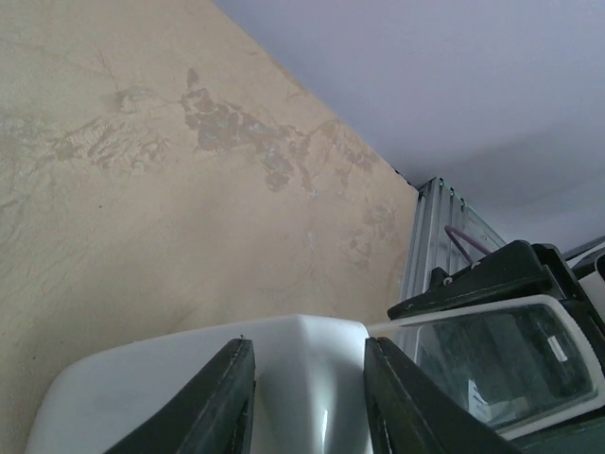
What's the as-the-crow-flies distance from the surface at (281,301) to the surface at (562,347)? 24.1 centimetres
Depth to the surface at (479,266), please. 17.7 centimetres
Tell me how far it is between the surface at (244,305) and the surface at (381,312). 17.4 centimetres
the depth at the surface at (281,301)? 34.2 centimetres
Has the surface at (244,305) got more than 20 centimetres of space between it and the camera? Yes
